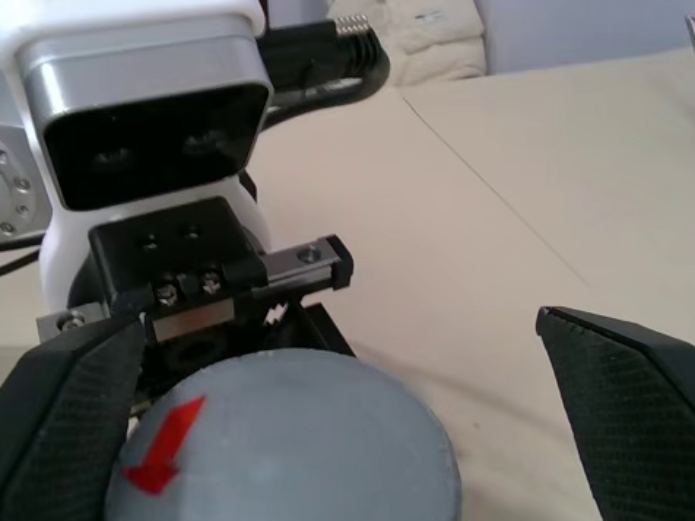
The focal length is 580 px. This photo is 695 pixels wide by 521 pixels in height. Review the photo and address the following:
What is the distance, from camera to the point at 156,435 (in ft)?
0.274

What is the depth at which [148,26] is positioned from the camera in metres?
0.095

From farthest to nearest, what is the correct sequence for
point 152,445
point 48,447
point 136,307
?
point 136,307
point 152,445
point 48,447

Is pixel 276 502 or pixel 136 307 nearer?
pixel 276 502

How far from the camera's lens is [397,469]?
0.080m

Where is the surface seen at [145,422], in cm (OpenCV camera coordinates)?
(-3.1, 2.5, 8.6)

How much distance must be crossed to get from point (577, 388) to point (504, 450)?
0.206 meters

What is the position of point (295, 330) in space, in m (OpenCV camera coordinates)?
(-0.014, 0.018, 0.149)

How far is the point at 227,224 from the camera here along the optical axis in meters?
0.138

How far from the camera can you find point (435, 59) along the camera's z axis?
1.062 m

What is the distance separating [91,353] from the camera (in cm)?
7.3

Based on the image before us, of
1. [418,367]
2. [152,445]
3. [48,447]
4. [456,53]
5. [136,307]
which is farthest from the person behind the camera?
[456,53]

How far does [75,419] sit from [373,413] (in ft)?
0.139

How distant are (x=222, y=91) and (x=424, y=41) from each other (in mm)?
1021

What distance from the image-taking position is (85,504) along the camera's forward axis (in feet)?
0.226

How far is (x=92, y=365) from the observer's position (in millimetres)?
72

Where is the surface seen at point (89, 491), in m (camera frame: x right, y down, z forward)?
(-0.033, 0.030, 0.071)

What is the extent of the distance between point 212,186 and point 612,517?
10.6 centimetres

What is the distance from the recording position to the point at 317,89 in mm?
130

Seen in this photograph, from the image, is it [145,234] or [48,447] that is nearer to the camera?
[48,447]

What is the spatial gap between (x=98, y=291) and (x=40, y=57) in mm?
69

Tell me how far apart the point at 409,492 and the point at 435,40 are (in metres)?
1.071

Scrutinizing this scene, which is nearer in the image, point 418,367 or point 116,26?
point 116,26
